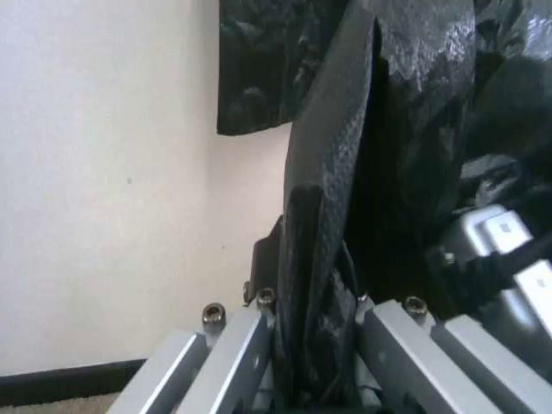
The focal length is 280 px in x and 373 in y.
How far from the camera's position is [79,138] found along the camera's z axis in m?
0.367

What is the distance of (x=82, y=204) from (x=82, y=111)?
105 millimetres

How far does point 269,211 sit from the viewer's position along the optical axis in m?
0.465

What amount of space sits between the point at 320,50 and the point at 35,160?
0.394 meters

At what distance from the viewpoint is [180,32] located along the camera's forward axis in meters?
0.343

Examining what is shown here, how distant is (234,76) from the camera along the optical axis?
11.51 inches

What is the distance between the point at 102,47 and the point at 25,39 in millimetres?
80

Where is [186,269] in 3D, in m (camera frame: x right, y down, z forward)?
(-0.155, 0.078, 0.476)

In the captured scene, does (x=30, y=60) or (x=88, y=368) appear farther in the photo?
(x=88, y=368)

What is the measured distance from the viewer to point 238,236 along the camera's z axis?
1.549ft

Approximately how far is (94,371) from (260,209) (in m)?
0.379

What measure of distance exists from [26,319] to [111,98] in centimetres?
32.5

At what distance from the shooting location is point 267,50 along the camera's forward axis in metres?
0.306

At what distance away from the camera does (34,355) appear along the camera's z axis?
47.4 cm

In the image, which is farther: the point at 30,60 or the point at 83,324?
the point at 83,324

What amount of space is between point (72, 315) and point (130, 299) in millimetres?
95

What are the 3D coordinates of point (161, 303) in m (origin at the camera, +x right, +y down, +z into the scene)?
(-0.204, 0.126, 0.492)

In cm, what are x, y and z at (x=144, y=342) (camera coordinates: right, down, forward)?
(-24.6, 18.6, 51.4)

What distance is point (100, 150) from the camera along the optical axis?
1.241 ft

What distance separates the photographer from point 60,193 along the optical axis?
1.279ft

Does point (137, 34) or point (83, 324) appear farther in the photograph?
point (83, 324)
